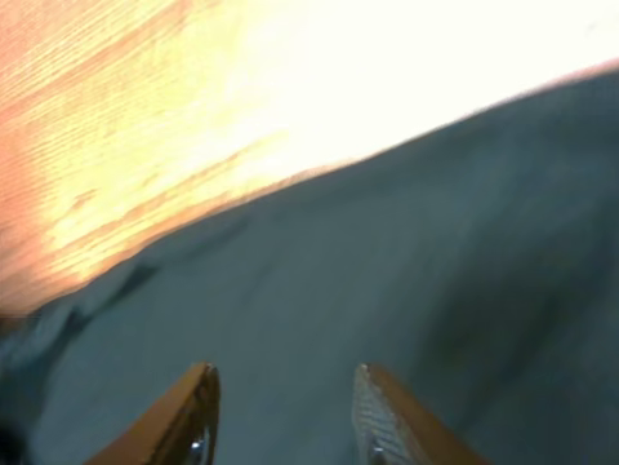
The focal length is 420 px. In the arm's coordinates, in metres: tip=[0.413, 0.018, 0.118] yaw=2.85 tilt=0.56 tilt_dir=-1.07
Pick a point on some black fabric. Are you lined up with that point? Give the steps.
Black fabric: pixel (479, 262)
Where the gripper would land: (388, 292)
Offset right in the picture ≈ 0.041 m
Offset up in the picture ≈ 0.017 m
Picture right, in the arm's axes = (cos(yaw), sin(yaw)) = (cos(2.85), sin(2.85)) = (-0.958, 0.287)
Picture up, in the arm's axes = (-sin(yaw), cos(yaw)) = (-0.287, -0.958)
Move = offset right × picture right + offset up × picture up = 0.041 × (-0.958, 0.287) + 0.017 × (-0.287, -0.958) = (-0.044, -0.005) m
Goal = tip + move = (0.413, 0.018) + (-0.044, -0.005) = (0.369, 0.013) m
Distance to move = √((-0.044)² + (-0.005)²) = 0.044 m
Lined up (within 0.02 m)? 0.044 ≥ 0.02, so no
